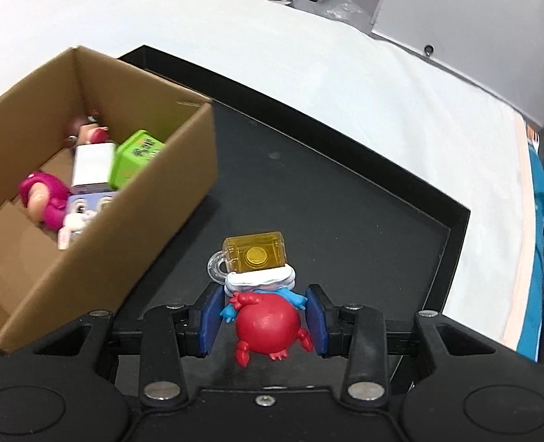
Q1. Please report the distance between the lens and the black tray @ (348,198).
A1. approximately 329 mm

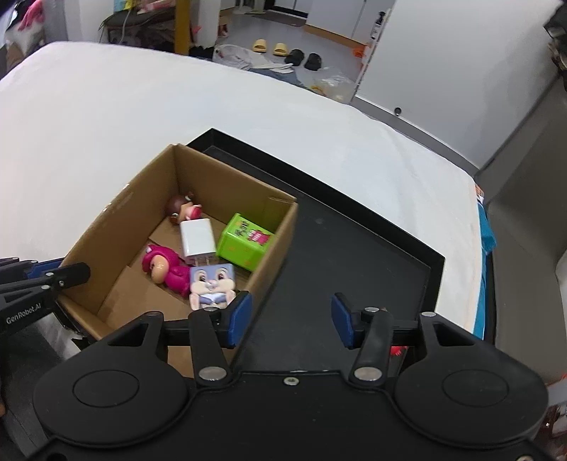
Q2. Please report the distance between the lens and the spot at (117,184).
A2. approximately 336 mm

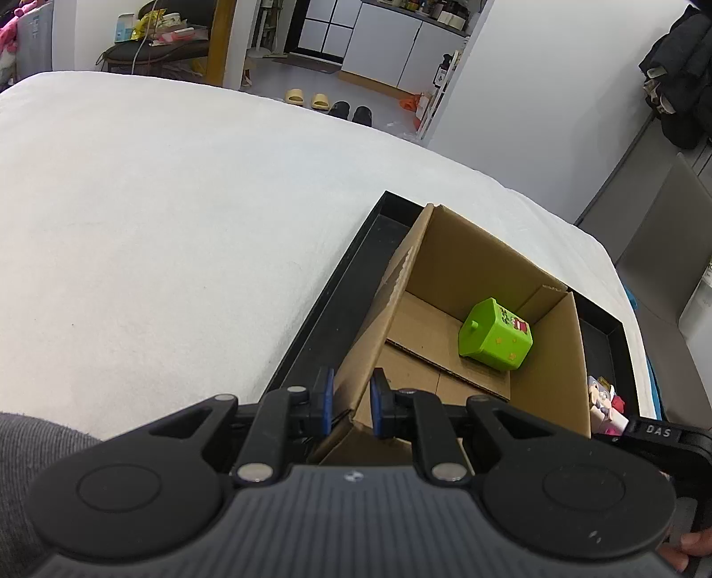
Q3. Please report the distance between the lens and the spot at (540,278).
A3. approximately 264 mm

